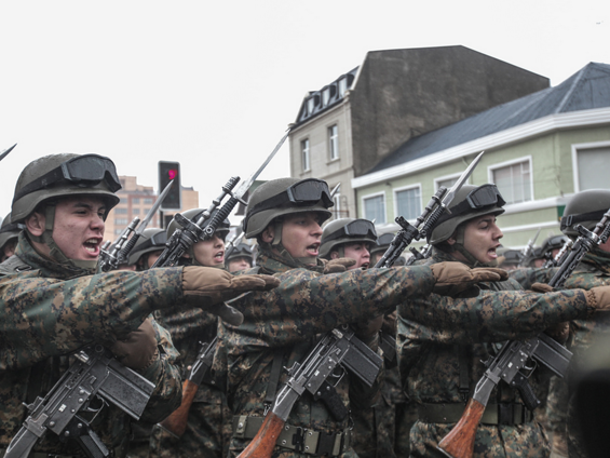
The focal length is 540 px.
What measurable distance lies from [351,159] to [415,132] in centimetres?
448

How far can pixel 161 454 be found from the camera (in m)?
4.87

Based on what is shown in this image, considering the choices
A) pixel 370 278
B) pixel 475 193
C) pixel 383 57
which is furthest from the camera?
pixel 383 57

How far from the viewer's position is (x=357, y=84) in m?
28.0

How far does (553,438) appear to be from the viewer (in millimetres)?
7225

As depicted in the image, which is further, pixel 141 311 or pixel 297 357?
pixel 297 357

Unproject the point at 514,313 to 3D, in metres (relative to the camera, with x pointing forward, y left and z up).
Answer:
(3.51, -1.35, -0.55)

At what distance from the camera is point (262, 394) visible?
3.47m

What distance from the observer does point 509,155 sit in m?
20.0

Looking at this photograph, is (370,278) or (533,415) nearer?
(370,278)

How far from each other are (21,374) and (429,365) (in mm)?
2650

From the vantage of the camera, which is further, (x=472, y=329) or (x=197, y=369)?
(x=197, y=369)

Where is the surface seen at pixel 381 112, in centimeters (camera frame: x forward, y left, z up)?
(2867, -405, 613)

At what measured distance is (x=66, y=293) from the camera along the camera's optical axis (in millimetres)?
2290

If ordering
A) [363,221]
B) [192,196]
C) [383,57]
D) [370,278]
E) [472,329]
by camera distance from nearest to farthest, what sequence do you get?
1. [370,278]
2. [472,329]
3. [363,221]
4. [383,57]
5. [192,196]

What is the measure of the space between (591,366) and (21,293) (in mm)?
2203

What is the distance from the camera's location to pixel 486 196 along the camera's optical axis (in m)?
4.33

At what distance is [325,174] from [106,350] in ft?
89.6

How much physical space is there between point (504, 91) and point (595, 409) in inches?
1303

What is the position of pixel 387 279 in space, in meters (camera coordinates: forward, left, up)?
(2.97, -0.45, -0.27)

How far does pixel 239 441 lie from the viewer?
11.2 feet

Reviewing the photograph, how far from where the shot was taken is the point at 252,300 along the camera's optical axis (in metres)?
3.47

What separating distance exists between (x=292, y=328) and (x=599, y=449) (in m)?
2.31
